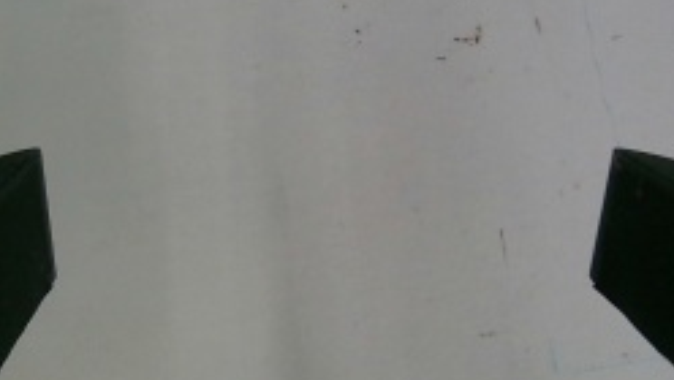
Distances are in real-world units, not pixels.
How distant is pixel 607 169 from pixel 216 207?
0.182m

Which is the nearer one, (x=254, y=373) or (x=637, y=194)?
(x=637, y=194)

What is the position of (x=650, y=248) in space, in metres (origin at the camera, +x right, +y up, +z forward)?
(0.043, -0.008, 0.089)

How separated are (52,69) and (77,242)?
0.080 metres

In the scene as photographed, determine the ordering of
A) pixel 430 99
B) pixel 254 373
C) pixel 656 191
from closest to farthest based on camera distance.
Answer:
pixel 656 191
pixel 254 373
pixel 430 99

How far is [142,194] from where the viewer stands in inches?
10.09

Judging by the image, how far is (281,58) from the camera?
27.0cm

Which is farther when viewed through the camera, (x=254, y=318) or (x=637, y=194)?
(x=254, y=318)

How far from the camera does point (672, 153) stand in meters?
0.296

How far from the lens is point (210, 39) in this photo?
0.871 ft

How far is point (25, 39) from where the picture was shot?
252 mm

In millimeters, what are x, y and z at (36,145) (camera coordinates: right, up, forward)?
(-134, 20, 250)

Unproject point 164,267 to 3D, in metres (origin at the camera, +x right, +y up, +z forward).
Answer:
(-0.076, -0.034, 0.256)

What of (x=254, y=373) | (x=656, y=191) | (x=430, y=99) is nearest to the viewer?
(x=656, y=191)

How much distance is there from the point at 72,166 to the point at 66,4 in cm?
7.7

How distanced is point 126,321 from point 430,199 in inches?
5.72

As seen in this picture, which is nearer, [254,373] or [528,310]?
[254,373]

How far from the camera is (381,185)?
0.273 m

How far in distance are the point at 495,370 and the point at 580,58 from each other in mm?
151

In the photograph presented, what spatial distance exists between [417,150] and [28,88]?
7.08 inches

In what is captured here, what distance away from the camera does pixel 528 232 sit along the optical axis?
0.928ft

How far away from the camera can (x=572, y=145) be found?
0.948ft

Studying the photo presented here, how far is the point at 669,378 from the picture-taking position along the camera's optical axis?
28.8cm
